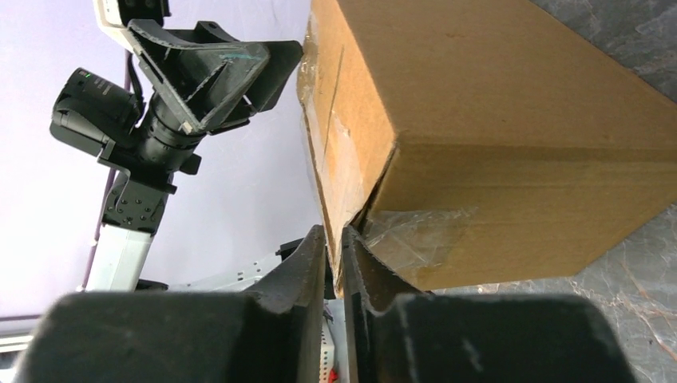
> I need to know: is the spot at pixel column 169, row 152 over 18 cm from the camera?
yes
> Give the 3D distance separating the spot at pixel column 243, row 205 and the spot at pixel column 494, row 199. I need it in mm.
approx 727 mm
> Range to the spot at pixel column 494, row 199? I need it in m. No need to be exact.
It's about 0.14 m away.
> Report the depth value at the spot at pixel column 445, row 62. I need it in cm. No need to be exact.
Approximately 15 cm.
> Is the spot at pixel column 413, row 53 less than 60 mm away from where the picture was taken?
no
